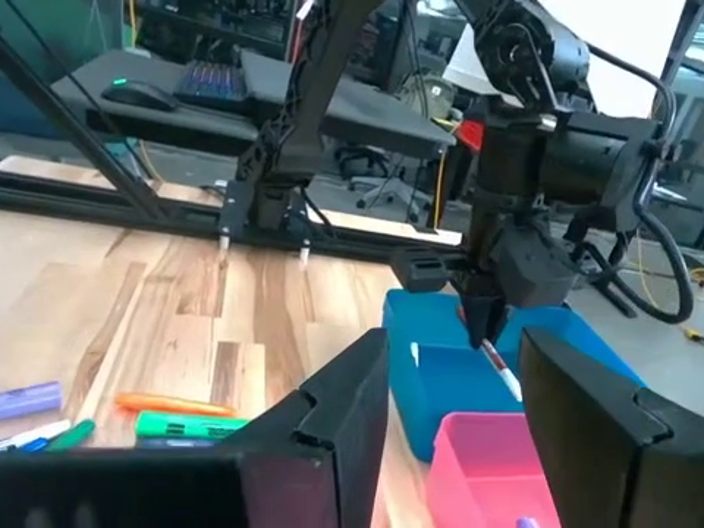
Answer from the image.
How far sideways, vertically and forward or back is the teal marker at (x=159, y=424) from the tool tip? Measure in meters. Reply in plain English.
The arm brings its fingertips to the teal marker at (x=159, y=424) by translating the gripper 0.198 m to the left, 0.176 m down and 0.185 m forward.

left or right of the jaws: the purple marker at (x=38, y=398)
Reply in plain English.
The side of the gripper that the purple marker at (x=38, y=398) is on is the left.

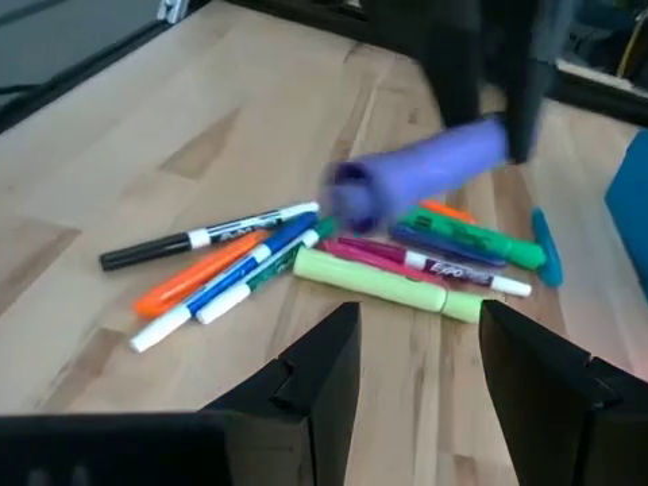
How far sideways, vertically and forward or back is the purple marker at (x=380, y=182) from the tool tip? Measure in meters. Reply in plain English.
The arm brings its fingertips to the purple marker at (x=380, y=182) by translating the gripper 0.012 m to the left, 0.032 m up and 0.008 m forward.

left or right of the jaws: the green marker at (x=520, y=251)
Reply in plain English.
The side of the gripper that the green marker at (x=520, y=251) is on is the right.

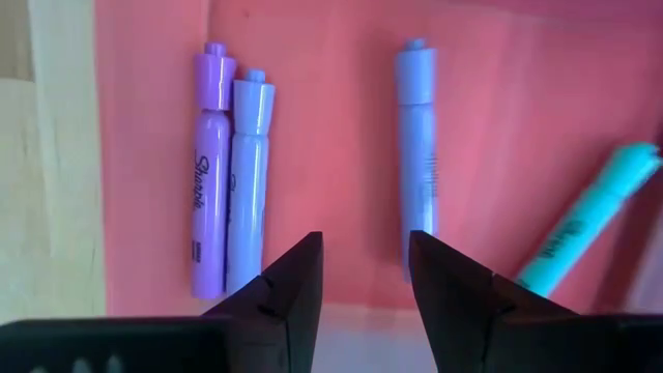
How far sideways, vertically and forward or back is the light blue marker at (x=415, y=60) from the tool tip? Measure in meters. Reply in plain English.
The arm brings its fingertips to the light blue marker at (x=415, y=60) by translating the gripper 0.024 m to the right, 0.056 m up and 0.062 m forward.

